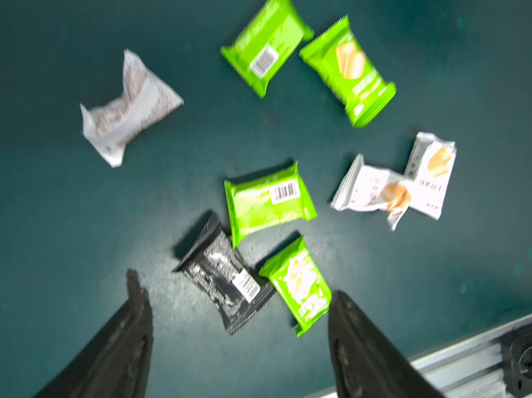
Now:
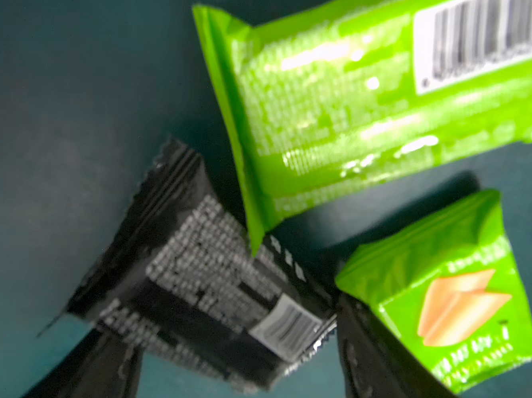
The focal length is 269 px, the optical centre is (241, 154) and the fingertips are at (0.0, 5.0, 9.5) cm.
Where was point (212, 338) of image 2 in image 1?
[221, 281]
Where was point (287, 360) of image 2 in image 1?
[244, 296]
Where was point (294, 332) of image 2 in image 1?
[247, 285]
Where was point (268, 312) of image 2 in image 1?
[238, 273]
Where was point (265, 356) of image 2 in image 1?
[237, 292]
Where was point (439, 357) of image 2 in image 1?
[299, 304]
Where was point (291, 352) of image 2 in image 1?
[246, 293]
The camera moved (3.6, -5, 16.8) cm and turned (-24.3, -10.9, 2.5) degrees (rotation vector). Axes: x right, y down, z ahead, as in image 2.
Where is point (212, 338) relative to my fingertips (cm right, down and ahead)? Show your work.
Same point in image 1: (221, 281)
Lens distortion: small
Without the rotation = (221, 281) rotated by (24.3, 10.9, -2.5) degrees = (275, 158)
Shift in y = 158 - 338 = -180 px
Pixels from centre = 158 - 154 = 4 px
Depth = (focal length * move down - pixels from centre * move ahead) / shift = (269 * (-5) - 4 * 16.8) / (-180) = (-1345 - 67.2) / (-180) = -1412.2 / (-180) = 7.8 cm
Right of the camera ≈ -0.9 cm
Down from the camera ≈ 5.0 cm
From the fingertips = (right, down, depth) - fingertips = (-0.9, 5.0, 7.8) - (0.0, 5.0, 9.5) = (-0.9, 0.0, -1.7) cm
Between the fingers? yes
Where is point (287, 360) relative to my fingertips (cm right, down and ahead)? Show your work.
Same point in image 1: (244, 296)
Lens distortion: small
Without the rotation = (244, 296) rotated by (24.3, 10.9, -2.5) degrees = (297, 170)
Shift in y = 170 - 360 = -190 px
Pixels from centre = 170 - 154 = 16 px
Depth = (focal length * move down - pixels from centre * move ahead) / shift = (269 * (-5) - 16 * 16.8) / (-190) = (-1345 - 268.8) / (-190) = -1613.8 / (-190) = 8.5 cm
Right of the camera ≈ 1.5 cm
Down from the camera ≈ 6.1 cm
From the fingertips = (right, down, depth) - fingertips = (1.5, 6.1, 8.5) - (0.0, 5.0, 9.5) = (1.5, 1.1, -1.0) cm
Between the fingers? yes
